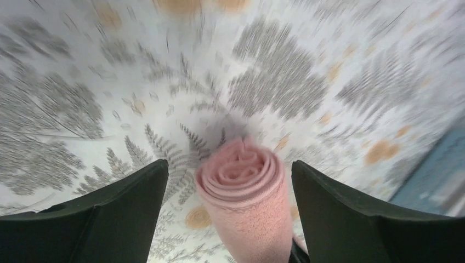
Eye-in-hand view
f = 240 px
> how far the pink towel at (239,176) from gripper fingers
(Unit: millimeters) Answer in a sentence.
The separation between the fingertips and the pink towel at (239,176) measures 52 mm.
